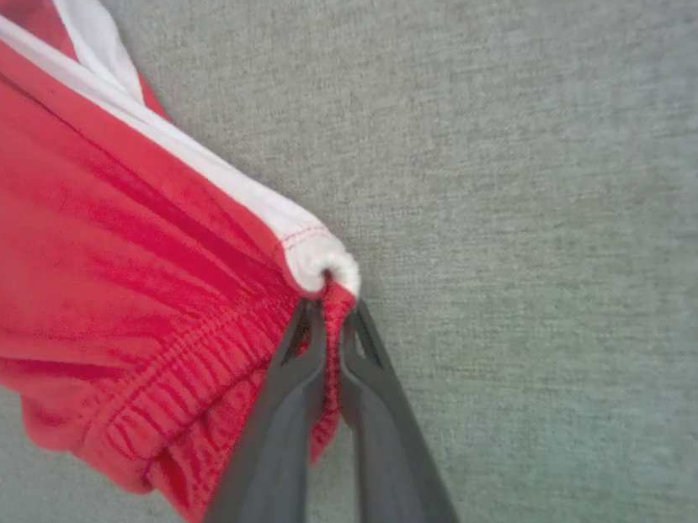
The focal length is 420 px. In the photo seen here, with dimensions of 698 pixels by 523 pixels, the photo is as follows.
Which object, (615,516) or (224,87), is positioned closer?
(615,516)

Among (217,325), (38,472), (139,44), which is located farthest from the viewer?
(38,472)

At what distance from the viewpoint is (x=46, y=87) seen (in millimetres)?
135

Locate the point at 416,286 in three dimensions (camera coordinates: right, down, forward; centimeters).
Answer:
(1.7, 0.6, 10.7)

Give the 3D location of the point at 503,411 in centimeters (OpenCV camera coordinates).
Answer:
(3.7, 3.6, 10.1)

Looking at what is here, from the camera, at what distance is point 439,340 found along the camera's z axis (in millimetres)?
105

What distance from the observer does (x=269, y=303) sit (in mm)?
116

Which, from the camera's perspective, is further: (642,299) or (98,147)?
(98,147)

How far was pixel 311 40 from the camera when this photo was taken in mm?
117

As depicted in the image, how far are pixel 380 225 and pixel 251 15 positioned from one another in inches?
3.04

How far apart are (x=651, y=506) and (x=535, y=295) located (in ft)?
0.168

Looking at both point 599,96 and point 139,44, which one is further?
point 139,44

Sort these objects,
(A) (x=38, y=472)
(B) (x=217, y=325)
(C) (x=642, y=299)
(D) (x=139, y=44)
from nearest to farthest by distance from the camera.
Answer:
1. (C) (x=642, y=299)
2. (B) (x=217, y=325)
3. (D) (x=139, y=44)
4. (A) (x=38, y=472)

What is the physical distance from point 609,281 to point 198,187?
0.106 meters

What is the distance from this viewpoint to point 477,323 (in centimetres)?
10.2

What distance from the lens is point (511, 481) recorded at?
0.332ft

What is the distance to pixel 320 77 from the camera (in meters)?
0.115

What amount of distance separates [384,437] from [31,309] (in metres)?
0.142

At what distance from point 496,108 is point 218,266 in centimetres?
8.4

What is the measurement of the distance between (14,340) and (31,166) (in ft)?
0.211

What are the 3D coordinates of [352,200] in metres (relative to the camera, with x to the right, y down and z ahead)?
(0.001, -0.016, 0.112)

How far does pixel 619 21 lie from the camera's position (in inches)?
3.70

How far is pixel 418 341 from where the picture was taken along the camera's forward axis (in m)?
0.107
